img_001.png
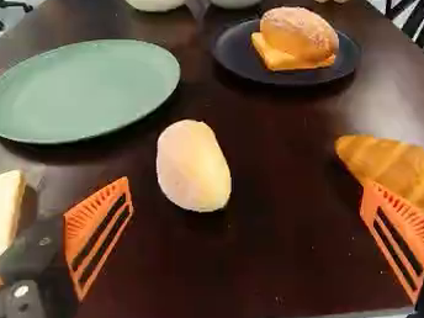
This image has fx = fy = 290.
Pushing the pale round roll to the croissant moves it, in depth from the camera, closer
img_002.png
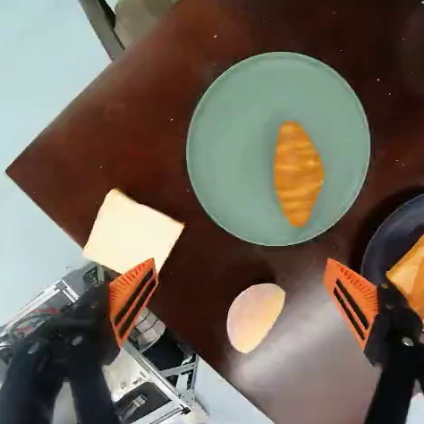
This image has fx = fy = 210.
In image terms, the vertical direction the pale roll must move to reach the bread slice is up.
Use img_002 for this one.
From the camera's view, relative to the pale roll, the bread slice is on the left.
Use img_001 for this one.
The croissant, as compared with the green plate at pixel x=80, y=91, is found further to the right in the image.
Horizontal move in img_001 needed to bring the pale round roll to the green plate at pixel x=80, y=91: left.
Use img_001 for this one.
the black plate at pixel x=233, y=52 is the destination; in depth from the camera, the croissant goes farther
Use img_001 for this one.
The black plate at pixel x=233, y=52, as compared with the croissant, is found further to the left in the image.
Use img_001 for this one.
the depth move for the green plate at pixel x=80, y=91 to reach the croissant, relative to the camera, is closer
